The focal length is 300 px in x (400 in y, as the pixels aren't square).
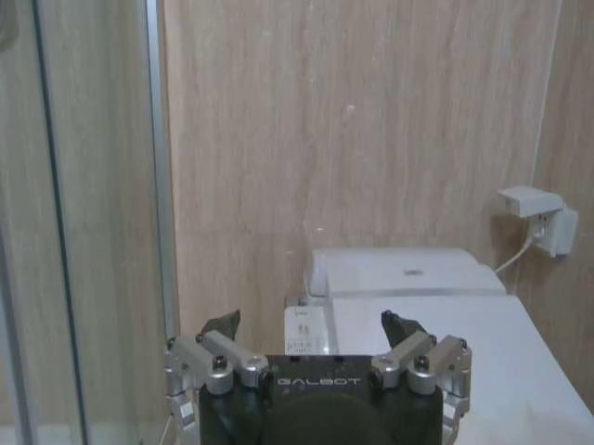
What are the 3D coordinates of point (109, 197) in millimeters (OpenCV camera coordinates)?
(-387, -43, 607)

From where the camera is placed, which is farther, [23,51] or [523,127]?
[523,127]

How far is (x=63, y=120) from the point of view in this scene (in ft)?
1.562

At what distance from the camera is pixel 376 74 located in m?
0.817

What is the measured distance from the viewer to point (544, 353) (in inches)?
20.00

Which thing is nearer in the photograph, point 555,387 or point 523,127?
point 555,387

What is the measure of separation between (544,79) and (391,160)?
475 millimetres

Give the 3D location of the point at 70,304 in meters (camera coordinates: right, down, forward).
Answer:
(-0.359, 0.092, 0.467)

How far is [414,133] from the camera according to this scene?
33.66 inches

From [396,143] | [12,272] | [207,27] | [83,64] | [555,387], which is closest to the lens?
[12,272]

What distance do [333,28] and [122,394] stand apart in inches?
32.88

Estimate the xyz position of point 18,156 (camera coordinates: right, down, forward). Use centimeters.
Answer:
(-40.5, -7.6, 43.1)

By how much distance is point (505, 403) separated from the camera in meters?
0.447

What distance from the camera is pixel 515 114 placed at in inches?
34.20

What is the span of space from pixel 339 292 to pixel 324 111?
39.7 cm

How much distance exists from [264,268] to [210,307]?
7.23 inches

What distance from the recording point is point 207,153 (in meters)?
0.818

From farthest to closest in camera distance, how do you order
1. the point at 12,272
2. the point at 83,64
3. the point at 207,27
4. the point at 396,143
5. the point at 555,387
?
the point at 396,143
the point at 207,27
the point at 83,64
the point at 555,387
the point at 12,272

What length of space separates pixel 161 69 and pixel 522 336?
35.48 inches

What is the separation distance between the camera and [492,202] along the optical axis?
909mm

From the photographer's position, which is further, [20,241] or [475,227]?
[475,227]

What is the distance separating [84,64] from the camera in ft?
1.756

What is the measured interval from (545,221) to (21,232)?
1.123m
